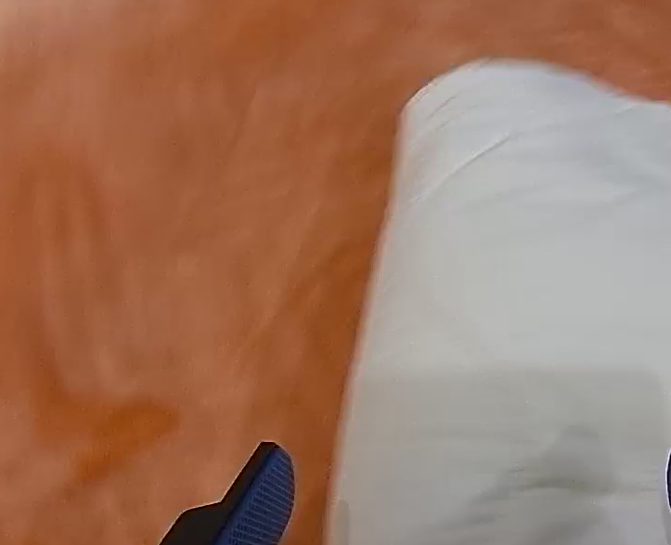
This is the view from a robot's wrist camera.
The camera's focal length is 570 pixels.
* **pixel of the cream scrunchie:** No cream scrunchie visible
* **the orange fleece cover @ (x=109, y=198) distance from lens (inches):** 10
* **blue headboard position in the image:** Not in frame
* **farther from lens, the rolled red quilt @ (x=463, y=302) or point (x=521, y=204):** Rolled red quilt not found
